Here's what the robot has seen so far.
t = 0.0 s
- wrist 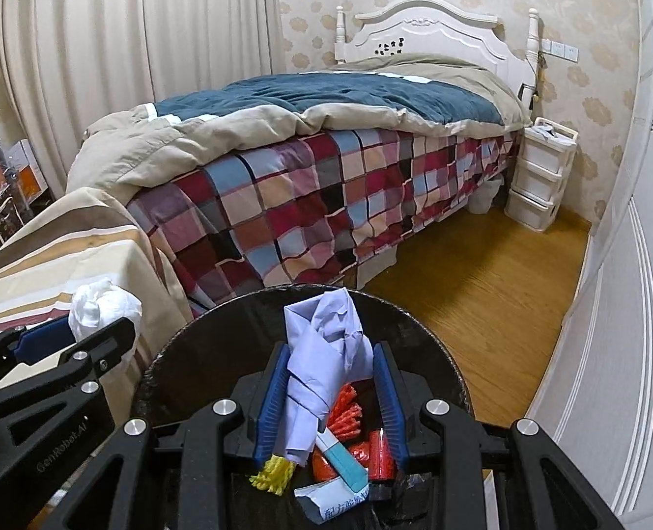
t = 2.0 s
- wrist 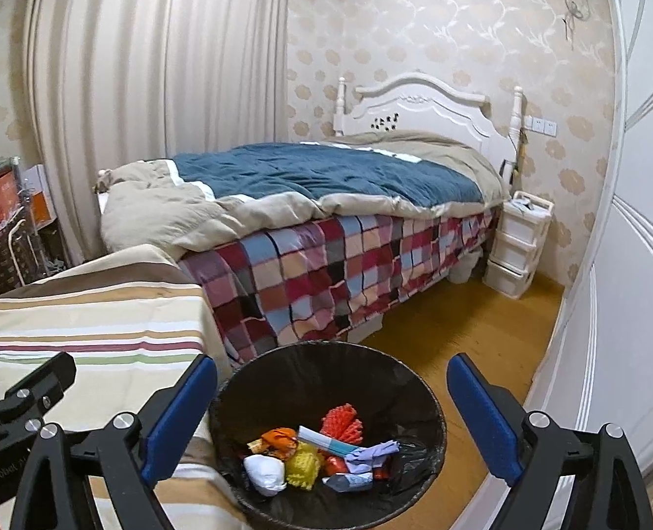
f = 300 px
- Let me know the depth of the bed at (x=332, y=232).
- 727 mm.
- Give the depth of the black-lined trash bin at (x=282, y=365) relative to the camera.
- 396 mm.
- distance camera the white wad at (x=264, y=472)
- 276 mm.
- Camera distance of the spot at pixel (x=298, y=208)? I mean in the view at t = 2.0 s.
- 647 mm.
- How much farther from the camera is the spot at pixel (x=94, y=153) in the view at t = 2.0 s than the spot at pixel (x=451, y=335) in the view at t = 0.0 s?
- 491 mm.
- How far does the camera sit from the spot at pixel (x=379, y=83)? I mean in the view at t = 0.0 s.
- 1040 mm.
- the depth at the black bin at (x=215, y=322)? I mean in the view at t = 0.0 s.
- 277 mm.
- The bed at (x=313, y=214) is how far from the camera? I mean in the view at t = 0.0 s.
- 600 mm.
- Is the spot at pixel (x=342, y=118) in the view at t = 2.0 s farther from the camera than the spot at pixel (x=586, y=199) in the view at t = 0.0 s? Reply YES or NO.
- YES.
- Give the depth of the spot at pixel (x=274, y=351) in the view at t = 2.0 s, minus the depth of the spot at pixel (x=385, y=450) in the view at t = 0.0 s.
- 170 mm.
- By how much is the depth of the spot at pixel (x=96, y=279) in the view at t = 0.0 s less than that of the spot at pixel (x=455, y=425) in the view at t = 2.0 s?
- 644 mm.
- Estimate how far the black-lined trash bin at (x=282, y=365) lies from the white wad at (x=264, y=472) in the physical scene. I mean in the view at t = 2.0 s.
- 152 mm.
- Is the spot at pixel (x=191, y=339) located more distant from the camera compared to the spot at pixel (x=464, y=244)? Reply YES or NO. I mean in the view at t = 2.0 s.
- NO.
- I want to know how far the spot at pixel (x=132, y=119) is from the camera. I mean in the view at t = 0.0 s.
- 814 mm.
